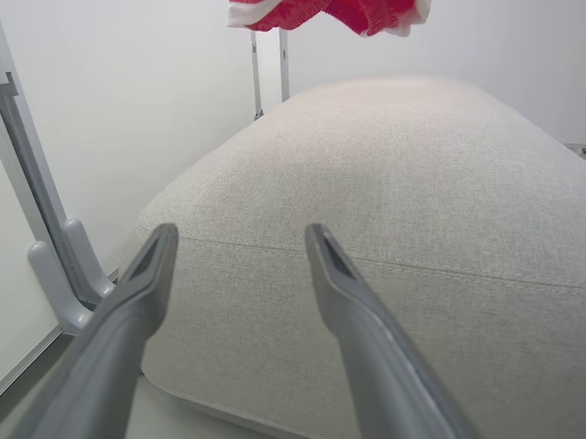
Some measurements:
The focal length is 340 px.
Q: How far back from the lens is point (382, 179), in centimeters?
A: ~35.3 centimeters.
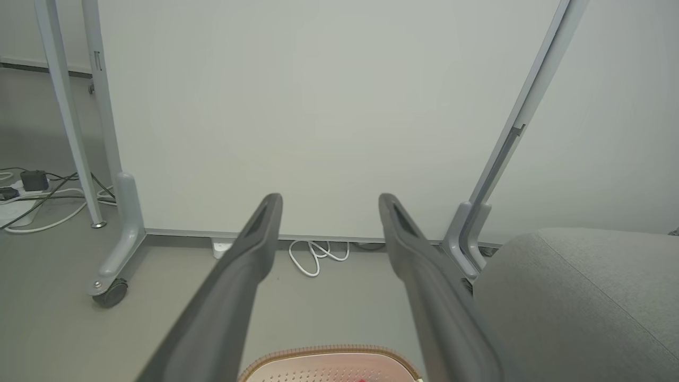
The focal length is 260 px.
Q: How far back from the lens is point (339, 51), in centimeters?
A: ~56.0 centimeters.
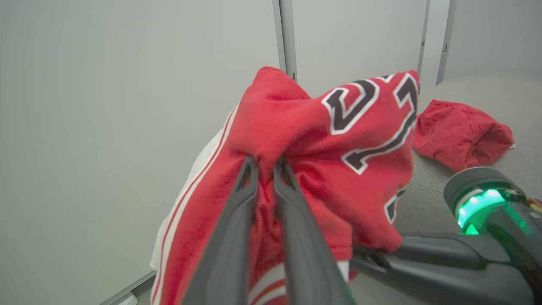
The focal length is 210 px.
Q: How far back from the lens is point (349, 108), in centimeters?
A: ~10.1 centimeters.
